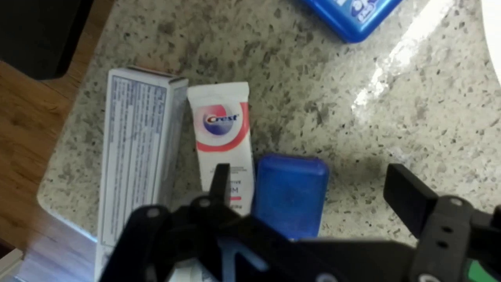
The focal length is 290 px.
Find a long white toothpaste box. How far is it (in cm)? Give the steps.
Position in the image: (135, 157)
Edge pixels: (101, 172), (172, 178)
Span in the image = sqrt((172 - 101)^2 + (178 - 172)^2) = 71 px
Actual span ≈ 4.0 cm
Distance = focal length * actual span / span in the image = 290 * 4.0 / 71 = 16.3 cm
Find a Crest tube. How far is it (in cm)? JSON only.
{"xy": [220, 134], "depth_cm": 17.2}
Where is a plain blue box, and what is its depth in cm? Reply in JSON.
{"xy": [291, 195], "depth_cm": 16.8}
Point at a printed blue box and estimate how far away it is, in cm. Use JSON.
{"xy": [354, 17], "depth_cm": 13.6}
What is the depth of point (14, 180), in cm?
121.2
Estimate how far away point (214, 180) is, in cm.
13.6
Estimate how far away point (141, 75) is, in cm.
14.2
